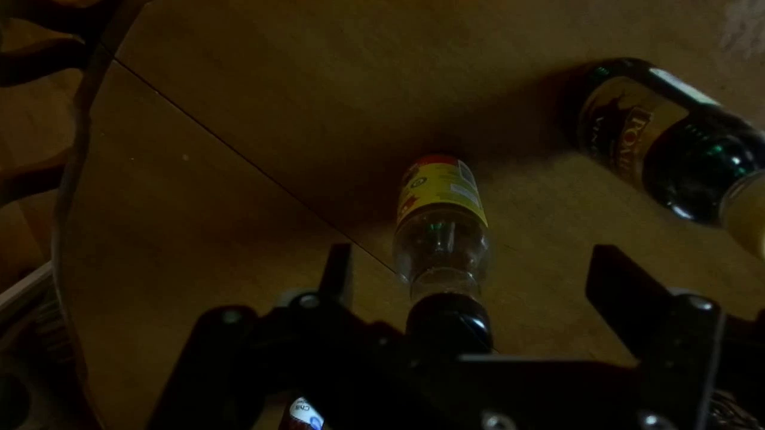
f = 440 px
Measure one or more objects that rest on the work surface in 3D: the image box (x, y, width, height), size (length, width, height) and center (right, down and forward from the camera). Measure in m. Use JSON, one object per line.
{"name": "clear plastic bottle", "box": [394, 155, 97, 197], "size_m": [0.057, 0.032, 0.202], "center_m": [0.037, 0.005, 0.284]}

